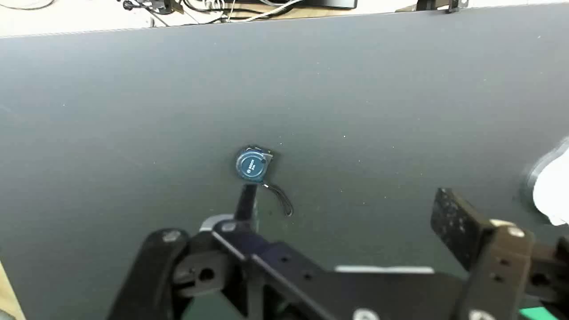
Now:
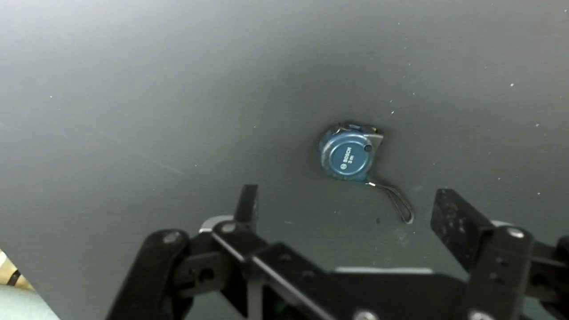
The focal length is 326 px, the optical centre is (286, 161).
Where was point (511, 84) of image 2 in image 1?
[343, 136]
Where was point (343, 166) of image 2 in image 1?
[248, 171]
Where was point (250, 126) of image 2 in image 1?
[194, 140]
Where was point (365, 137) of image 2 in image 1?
[262, 154]
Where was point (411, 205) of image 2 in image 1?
[291, 203]
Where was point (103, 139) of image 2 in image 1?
[92, 137]
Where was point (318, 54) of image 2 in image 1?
[240, 104]
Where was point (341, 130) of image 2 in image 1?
[249, 149]
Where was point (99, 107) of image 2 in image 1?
[96, 115]
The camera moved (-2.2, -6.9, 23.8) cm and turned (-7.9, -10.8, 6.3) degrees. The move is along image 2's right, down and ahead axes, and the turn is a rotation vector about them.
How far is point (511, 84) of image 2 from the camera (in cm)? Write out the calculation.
Match in image 1: (343, 136)
Lens distortion: small
Without the rotation = (343, 136) rotated by (7.9, 10.8, -6.3) degrees = (405, 77)
Parallax in x = 405 - 511 = -106 px
Pixels from centre = 405 - 286 = 119 px
Depth = (focal length * move right - pixels from centre * move ahead) / parallax = (326 * (-2.2) - 119 * 23.8) / (-106) = (-717.2 - 2832.2) / (-106) = -3549.4 / (-106) = 33.5 cm
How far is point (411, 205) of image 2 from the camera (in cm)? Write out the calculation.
Match in image 1: (291, 203)
Lens distortion: small
Without the rotation = (291, 203) rotated by (7.9, 10.8, -6.3) degrees = (355, 154)
Parallax in x = 355 - 411 = -56 px
Pixels from centre = 355 - 286 = 69 px
Depth = (focal length * move right - pixels from centre * move ahead) / parallax = (326 * (-2.2) - 69 * 23.8) / (-56) = (-717.2 - 1642.2) / (-56) = -2359.4 / (-56) = 42.1 cm
